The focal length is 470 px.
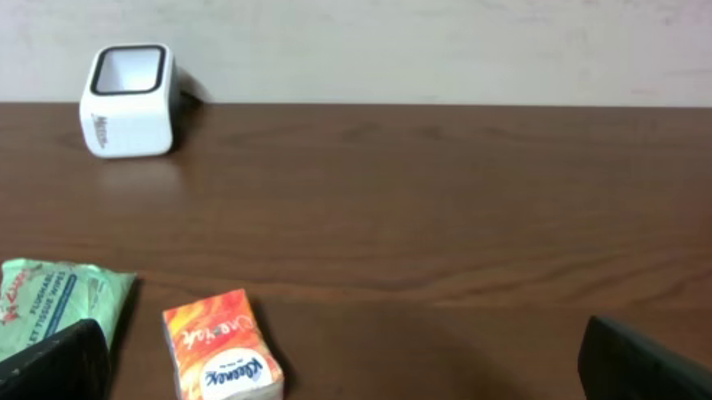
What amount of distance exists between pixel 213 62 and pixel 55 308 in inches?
14.89

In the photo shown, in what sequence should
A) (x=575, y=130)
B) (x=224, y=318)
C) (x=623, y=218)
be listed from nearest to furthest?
1. (x=224, y=318)
2. (x=623, y=218)
3. (x=575, y=130)

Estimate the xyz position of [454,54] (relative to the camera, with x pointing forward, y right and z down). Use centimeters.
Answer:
(56.1, 11.7, -17.5)

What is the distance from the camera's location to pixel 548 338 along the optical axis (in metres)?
0.30

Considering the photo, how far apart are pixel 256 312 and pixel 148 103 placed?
0.841 feet

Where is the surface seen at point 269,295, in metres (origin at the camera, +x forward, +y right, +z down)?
(0.327, -0.061, 0.066)

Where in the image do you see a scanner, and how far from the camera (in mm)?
(129, 81), 475 mm

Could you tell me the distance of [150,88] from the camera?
1.504ft

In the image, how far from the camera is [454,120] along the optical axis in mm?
558

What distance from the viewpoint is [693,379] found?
0.07m

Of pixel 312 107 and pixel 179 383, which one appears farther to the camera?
pixel 312 107

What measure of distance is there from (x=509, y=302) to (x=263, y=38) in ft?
1.33

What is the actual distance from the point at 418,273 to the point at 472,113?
0.29 meters

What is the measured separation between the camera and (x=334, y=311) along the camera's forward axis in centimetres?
31.5

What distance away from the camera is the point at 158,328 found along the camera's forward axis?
0.984 feet

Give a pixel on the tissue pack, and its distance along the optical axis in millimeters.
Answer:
(223, 361), 245 millimeters

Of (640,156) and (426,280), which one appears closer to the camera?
(426,280)

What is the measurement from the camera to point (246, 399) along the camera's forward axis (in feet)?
0.78

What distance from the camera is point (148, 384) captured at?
267 mm
